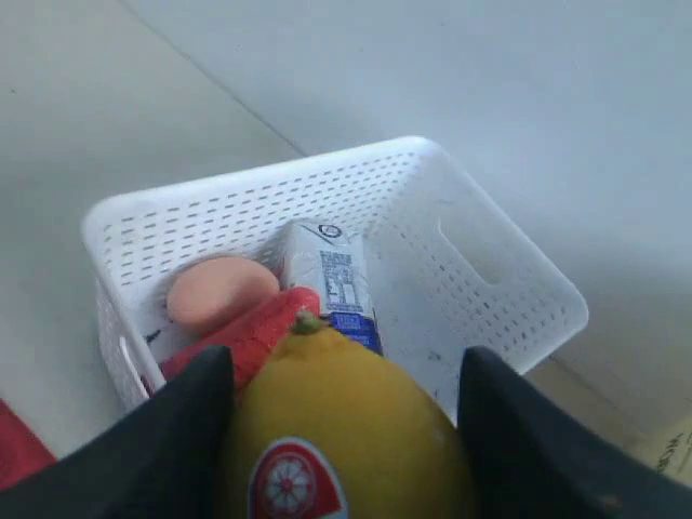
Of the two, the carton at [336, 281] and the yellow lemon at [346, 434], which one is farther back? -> The carton is more distant.
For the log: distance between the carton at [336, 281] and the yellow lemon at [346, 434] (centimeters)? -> It's about 19.1 centimeters.
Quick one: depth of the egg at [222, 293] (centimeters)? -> 25.7 centimeters.
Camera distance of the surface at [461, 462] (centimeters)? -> Around 9.6 centimeters.
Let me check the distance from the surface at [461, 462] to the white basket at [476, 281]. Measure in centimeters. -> It's about 23.6 centimeters.
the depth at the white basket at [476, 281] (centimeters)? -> Estimated at 32.4 centimeters.
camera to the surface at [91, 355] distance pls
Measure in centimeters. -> 25.7 centimeters, roughly.
